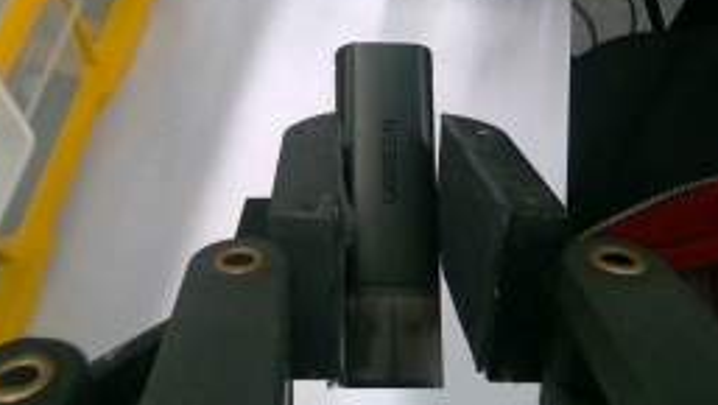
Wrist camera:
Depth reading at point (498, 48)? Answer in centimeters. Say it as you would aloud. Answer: forty-two centimetres
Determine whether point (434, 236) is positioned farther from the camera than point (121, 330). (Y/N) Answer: N
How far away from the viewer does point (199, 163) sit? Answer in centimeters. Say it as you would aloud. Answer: thirty-six centimetres
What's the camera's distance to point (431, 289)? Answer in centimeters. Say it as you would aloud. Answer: ten centimetres
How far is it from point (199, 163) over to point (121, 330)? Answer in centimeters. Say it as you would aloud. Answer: ten centimetres
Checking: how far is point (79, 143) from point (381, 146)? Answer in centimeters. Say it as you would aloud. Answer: twenty-eight centimetres
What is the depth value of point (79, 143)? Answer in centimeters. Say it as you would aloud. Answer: thirty-four centimetres
